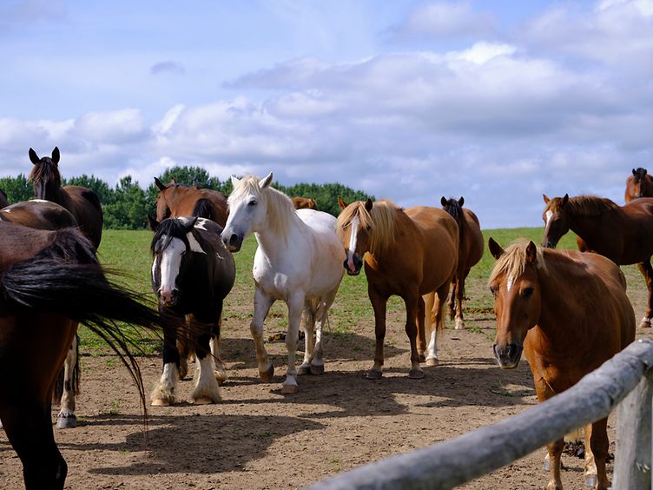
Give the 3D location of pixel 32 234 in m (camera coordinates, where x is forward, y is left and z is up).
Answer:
(4.14, 1.65, 0.06)

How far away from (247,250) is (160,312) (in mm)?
25928

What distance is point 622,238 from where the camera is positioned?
12.7 m

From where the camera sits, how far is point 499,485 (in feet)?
17.6

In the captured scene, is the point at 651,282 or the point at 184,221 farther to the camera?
the point at 651,282

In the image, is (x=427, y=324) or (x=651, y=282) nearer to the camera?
(x=427, y=324)

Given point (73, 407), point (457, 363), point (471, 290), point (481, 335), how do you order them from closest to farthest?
point (73, 407) < point (457, 363) < point (481, 335) < point (471, 290)

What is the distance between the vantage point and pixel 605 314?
16.7ft

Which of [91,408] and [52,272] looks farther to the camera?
[91,408]

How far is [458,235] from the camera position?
37.6 ft

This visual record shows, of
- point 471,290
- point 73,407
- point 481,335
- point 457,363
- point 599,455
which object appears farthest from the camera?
point 471,290

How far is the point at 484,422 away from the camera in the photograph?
7.11m

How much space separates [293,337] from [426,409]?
5.82 feet

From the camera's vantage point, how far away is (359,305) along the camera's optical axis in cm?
1545

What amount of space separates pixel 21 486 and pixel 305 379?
14.2 ft

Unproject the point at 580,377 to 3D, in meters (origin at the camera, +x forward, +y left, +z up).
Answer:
(4.95, -1.70, -0.89)

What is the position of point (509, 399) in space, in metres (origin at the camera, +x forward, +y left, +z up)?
(8.12, -2.01, -1.69)

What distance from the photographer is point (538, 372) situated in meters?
5.09

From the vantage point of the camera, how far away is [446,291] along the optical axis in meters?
10.5

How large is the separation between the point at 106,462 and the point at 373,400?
10.2ft

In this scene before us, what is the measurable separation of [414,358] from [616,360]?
6.28 metres

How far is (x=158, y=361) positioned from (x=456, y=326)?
5.32 metres

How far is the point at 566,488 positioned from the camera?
17.6 ft
